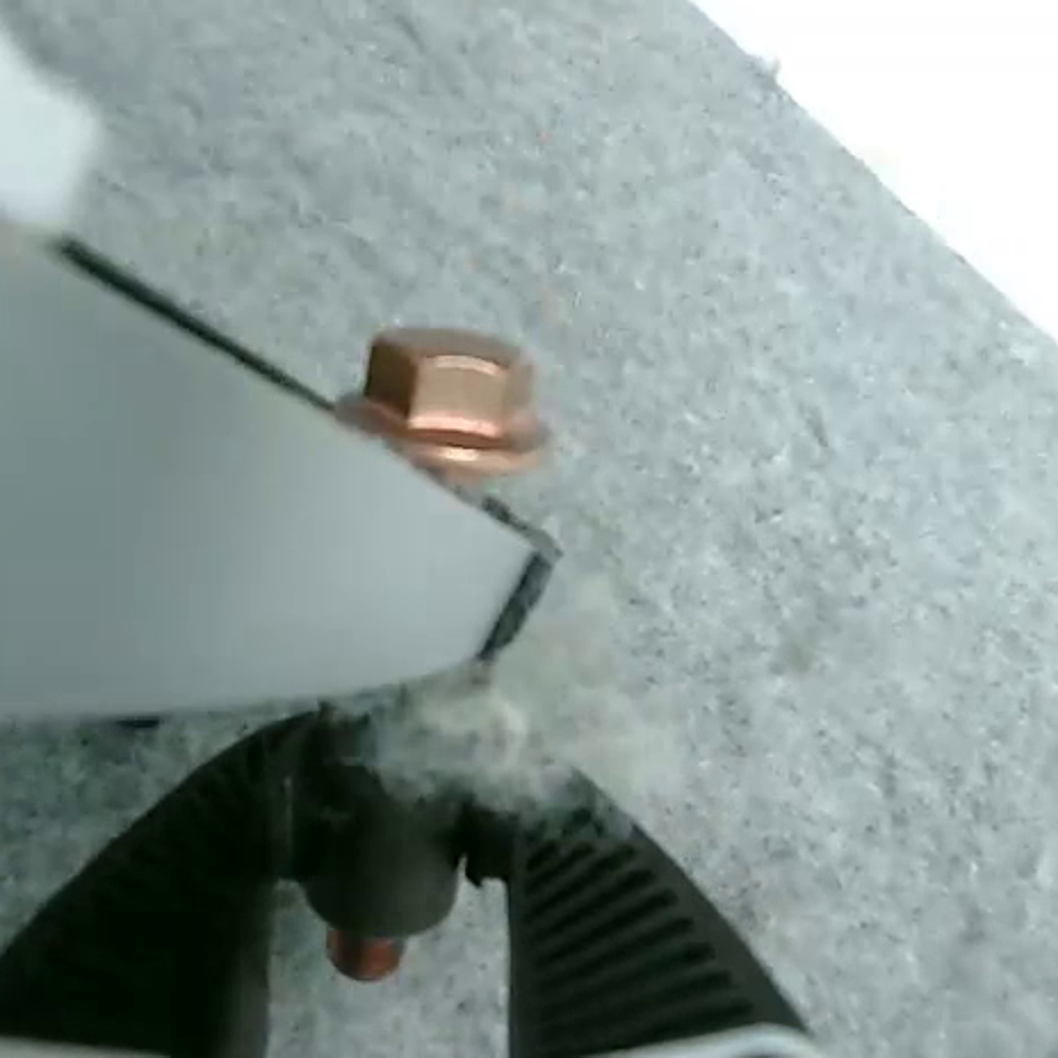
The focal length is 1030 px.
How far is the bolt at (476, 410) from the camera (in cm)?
8.9
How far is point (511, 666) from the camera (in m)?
0.219
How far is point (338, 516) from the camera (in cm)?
7.4
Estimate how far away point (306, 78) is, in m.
0.307
